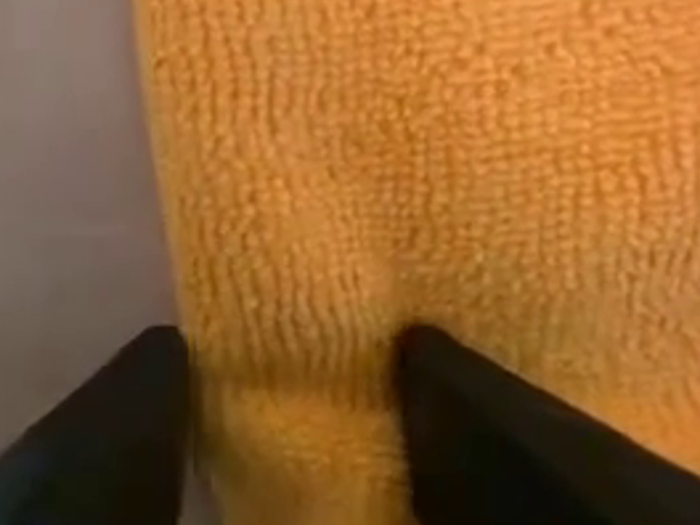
[INFO] camera-to-surface at 168,221 distance (metres): 0.099
[INFO] camera range to the surface at 377,367 (metres): 0.106
[INFO] the surface at 589,19 observed depth (metres): 0.111
